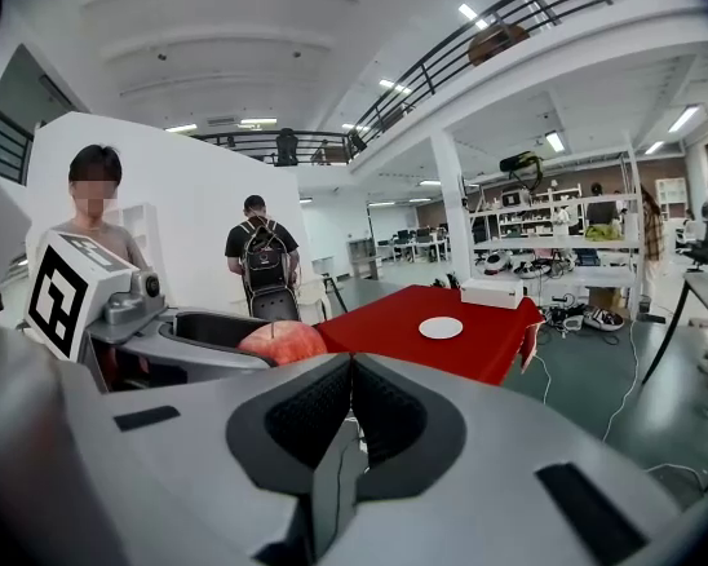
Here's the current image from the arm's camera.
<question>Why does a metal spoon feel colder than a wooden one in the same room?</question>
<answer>Metal conducts heat away from your hand faster than wood does.</answer>
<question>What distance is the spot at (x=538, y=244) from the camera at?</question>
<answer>about 1.61 m</answer>
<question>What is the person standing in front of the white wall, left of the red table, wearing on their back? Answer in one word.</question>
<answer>Backpack</answer>
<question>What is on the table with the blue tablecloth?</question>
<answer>The tablecloth is red, not blue; a white plate and a white box are on it.</answer>
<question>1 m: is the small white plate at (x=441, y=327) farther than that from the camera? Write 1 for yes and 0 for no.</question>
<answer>0</answer>
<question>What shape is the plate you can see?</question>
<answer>The plate is round.</answer>
